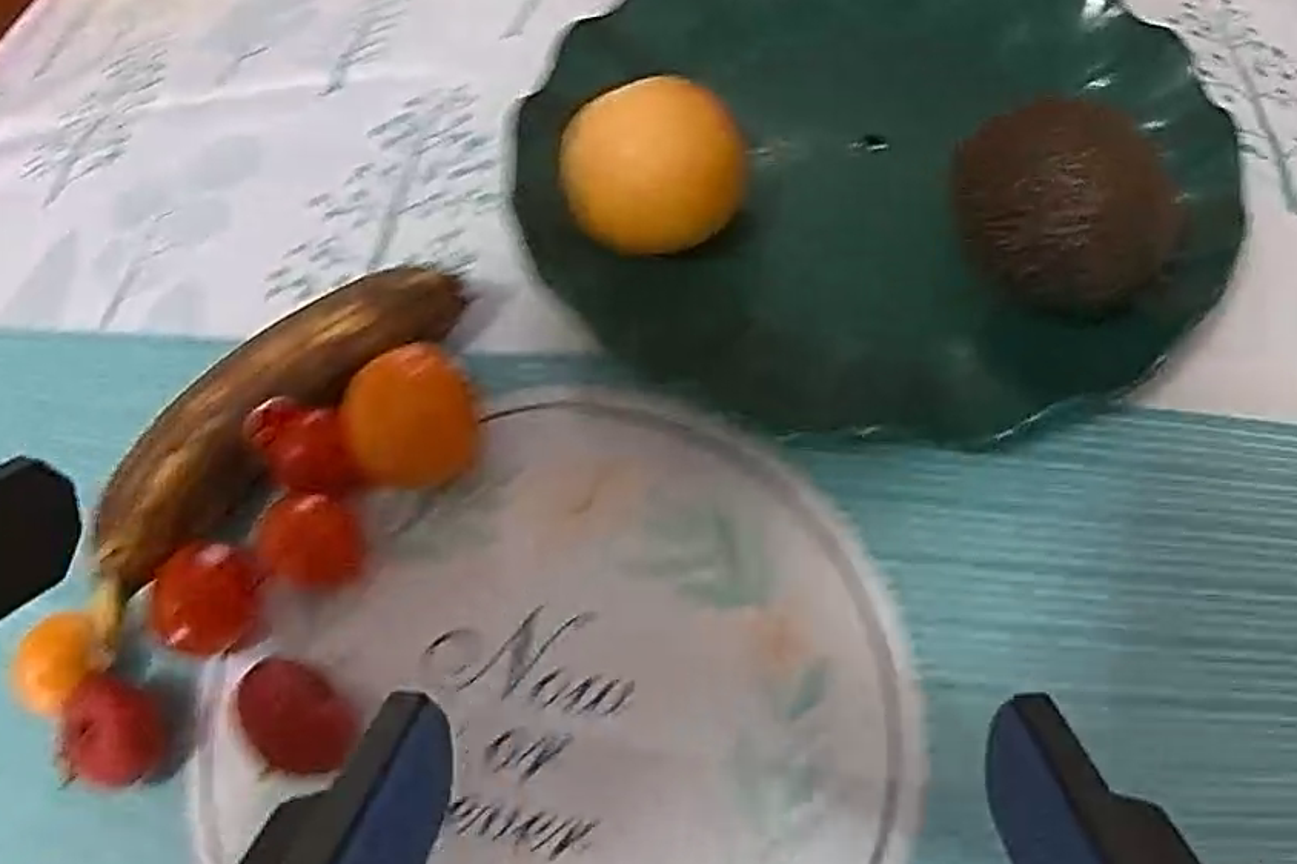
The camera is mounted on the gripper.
Question: Measuring how far the browned banana at x=234, y=395 is from the dark avocado at x=1068, y=229, with the tape's end hooked on the browned banana at x=234, y=395, which way does the tape run across the photo: left or right?
Answer: right

Question: Suppose this picture is shown in a mirrored, selfie-style preview. Does the yellow-orange citrus fruit at x=653, y=162 appear on the left or right side of the dark avocado at x=1068, y=229?
Answer: right

Question: Placing cropped thumbnails of the browned banana at x=234, y=395 and the yellow-orange citrus fruit at x=653, y=162 side by side in their original left-to-right order, which would be at the left end, the browned banana at x=234, y=395 or the yellow-orange citrus fruit at x=653, y=162?
Answer: the browned banana

